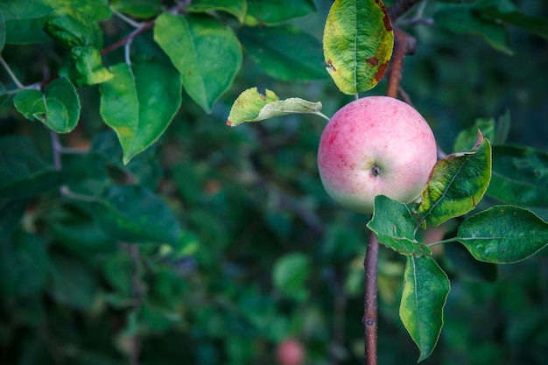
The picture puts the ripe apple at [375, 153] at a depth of fifty-one centimetres.
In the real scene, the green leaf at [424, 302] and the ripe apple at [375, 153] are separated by nine centimetres, point to point.
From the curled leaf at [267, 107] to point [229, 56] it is ten centimetres.
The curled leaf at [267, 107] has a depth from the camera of fifty centimetres.
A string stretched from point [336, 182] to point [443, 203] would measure seven centimetres.
